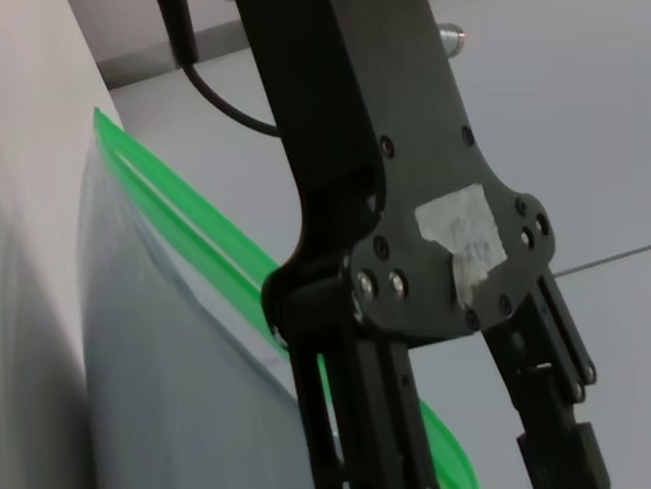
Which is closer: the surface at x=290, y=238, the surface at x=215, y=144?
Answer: surface at x=290, y=238
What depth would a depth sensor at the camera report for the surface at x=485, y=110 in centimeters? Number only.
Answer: 73.8
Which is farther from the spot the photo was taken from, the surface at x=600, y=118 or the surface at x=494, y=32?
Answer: surface at x=494, y=32
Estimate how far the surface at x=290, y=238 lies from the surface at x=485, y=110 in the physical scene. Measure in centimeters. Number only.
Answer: 21.2
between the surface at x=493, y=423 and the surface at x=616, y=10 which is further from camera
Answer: surface at x=616, y=10
